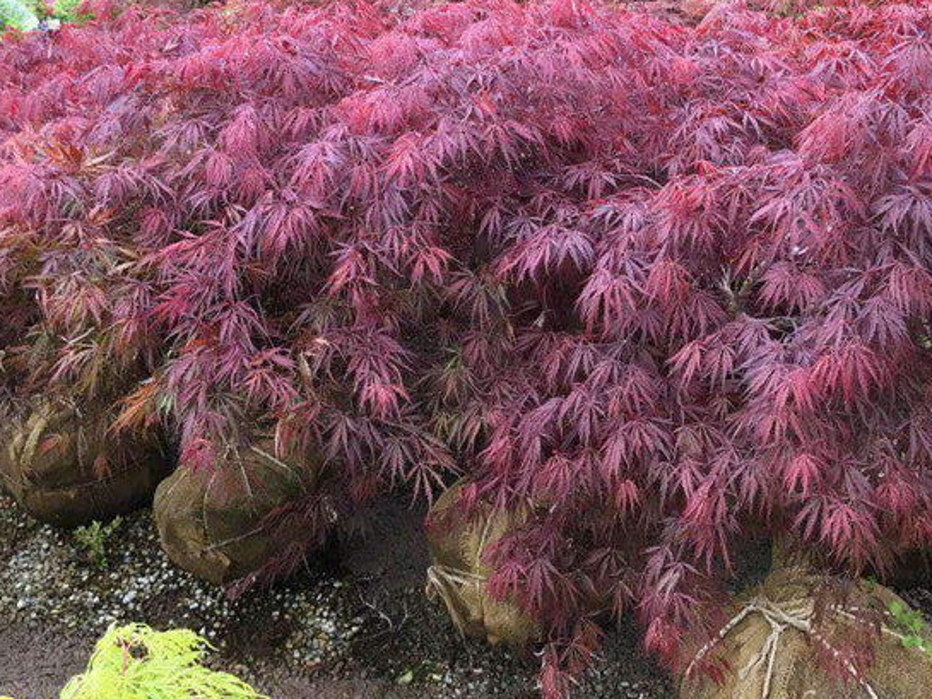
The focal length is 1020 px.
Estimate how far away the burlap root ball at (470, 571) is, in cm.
238.3
